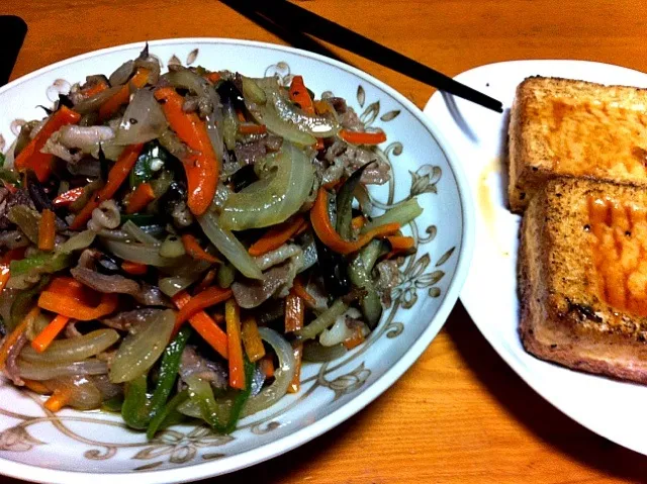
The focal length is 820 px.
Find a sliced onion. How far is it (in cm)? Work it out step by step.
Pixel: (263, 394)
Edge pixels: (195, 417), (293, 356)
Size in pixels = √((293 − 195)² + (417 − 356)²) = 115 px
Actual size ≈ 5.4 cm
Distance from the camera = focal length × actual size / size in pixels = 820 × 5.4 / 115 = 38.5 cm
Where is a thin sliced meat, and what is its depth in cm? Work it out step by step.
Pixel: (105, 281)
Edge pixels: (70, 272), (139, 290)
Size in pixels = √((139 − 70)² + (290 − 272)²) = 71 px
Actual size ≈ 3.3 cm
Distance from the camera = focal length × actual size / size in pixels = 820 × 3.3 / 71 = 38.1 cm
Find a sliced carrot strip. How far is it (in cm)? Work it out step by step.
Pixel: (199, 149)
Edge pixels: (172, 88), (208, 207)
Size in pixels = √((208 − 172)² + (207 − 88)²) = 124 px
Actual size ≈ 5.7 cm
Distance from the camera = focal length × actual size / size in pixels = 820 × 5.7 / 124 = 37.7 cm
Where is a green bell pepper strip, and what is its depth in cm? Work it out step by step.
Pixel: (169, 371)
Edge pixels: (149, 429), (185, 325)
Size in pixels = √((185 − 149)² + (429 − 325)²) = 110 px
Actual size ≈ 5.1 cm
Distance from the camera = focal length × actual size / size in pixels = 820 × 5.1 / 110 = 38.0 cm
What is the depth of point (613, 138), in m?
0.507
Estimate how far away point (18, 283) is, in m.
0.384
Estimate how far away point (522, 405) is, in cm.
42.2
